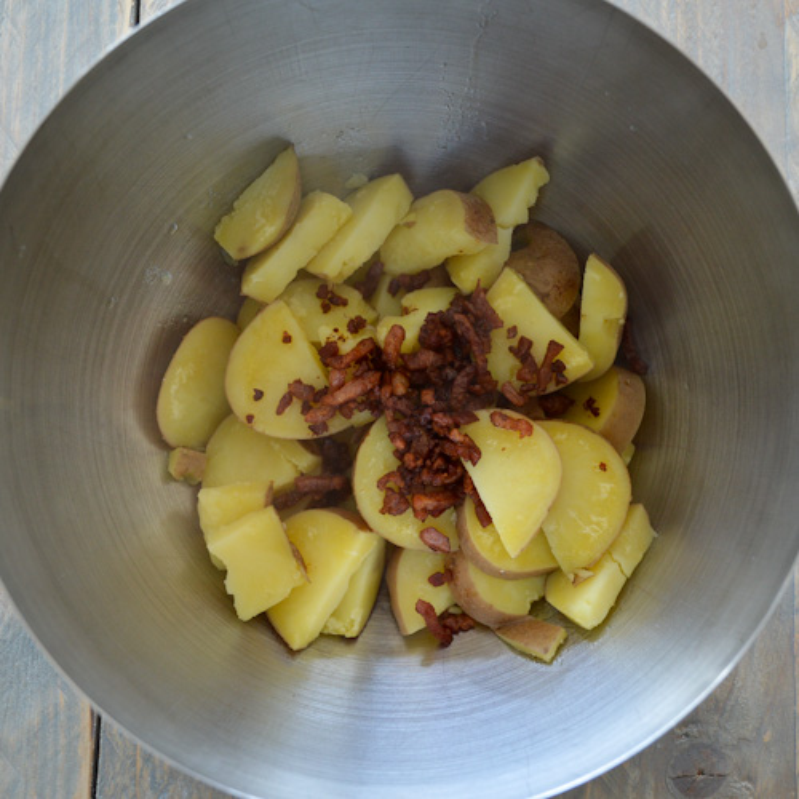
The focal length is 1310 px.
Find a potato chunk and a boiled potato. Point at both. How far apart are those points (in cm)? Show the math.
Potato chunk: at (195, 384), depth ≈ 46.3 cm
Boiled potato: at (585, 497), depth ≈ 44.4 cm
Offset across the image ≈ 14.1 cm
Depth offset = 46.3 - 44.4 = 1.9 cm
Straight-line distance = sqrt(offset across the image^2 + depth offset^2) = sqrt(14.1^2 + 1.9^2) = 14.2 cm
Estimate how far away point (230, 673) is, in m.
0.441
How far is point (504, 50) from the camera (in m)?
0.435
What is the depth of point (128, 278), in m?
0.448
